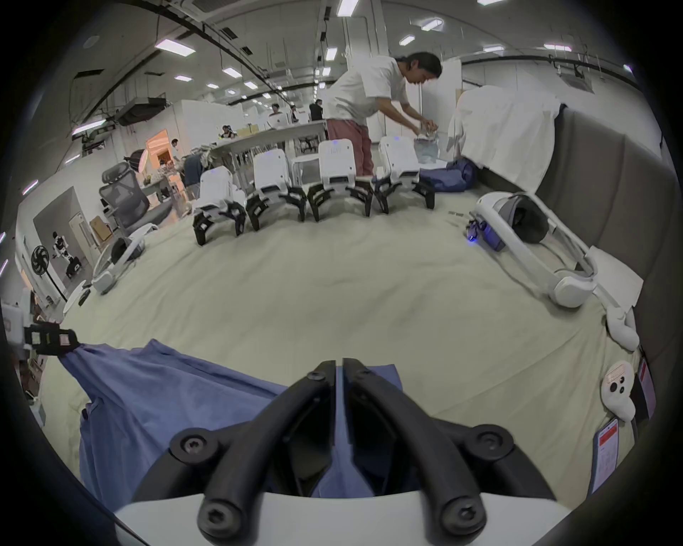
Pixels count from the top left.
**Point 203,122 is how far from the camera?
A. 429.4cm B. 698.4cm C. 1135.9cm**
A

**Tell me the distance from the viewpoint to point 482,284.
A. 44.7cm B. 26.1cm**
B

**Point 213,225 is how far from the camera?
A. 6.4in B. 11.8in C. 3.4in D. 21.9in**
D

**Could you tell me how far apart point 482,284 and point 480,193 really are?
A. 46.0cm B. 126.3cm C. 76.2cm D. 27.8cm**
A

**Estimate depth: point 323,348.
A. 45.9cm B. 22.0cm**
B

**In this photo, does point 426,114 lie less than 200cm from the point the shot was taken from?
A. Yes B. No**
B

